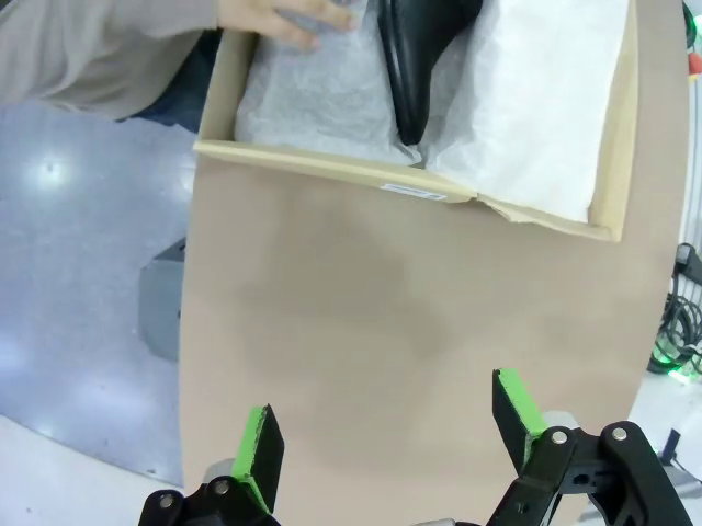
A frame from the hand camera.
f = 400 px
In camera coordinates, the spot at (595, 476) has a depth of 8.2 cm.
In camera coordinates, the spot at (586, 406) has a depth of 44.6 cm.
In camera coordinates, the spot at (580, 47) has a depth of 31.9 cm.
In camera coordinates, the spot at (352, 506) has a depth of 46.6 cm.
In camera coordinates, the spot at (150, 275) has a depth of 89.0 cm.
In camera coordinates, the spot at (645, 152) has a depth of 39.1 cm.
